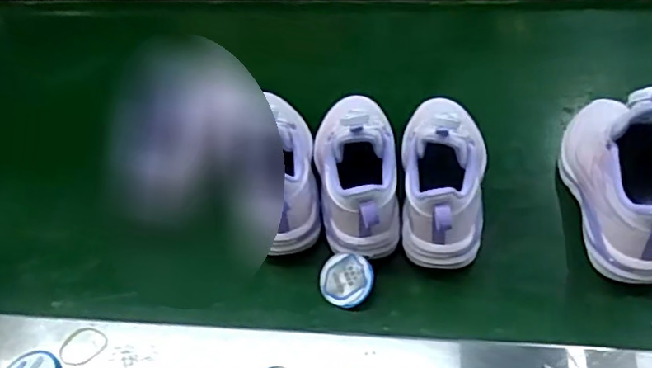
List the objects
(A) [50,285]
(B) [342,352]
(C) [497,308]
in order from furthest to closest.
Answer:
(A) [50,285]
(C) [497,308]
(B) [342,352]

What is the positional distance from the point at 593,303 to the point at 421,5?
1.573ft

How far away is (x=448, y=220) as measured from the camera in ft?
1.65

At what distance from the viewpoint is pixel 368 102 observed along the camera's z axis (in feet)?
2.17

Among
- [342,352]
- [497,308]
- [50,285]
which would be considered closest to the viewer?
[342,352]

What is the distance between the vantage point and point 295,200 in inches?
21.70

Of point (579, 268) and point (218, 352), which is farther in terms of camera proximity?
point (579, 268)

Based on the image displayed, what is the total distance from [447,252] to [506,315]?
3.05 inches

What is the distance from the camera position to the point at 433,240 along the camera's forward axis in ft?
1.77

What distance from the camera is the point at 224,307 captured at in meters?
0.57

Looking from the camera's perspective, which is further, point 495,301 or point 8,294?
point 8,294

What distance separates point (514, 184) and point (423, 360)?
233mm

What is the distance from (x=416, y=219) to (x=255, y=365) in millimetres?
188

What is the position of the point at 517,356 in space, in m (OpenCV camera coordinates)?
(0.151, 0.136, 0.472)

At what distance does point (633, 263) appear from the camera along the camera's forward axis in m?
0.51

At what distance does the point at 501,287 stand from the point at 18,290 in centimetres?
46.3

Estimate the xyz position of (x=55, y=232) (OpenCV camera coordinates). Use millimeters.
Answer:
(-279, 50, 645)

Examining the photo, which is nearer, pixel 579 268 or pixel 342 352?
pixel 342 352

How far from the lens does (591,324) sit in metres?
0.51

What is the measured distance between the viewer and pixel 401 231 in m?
0.57

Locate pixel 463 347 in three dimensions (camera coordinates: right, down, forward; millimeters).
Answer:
(110, 131, 482)

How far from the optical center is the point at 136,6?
121.7 cm

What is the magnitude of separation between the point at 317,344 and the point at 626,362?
0.24m
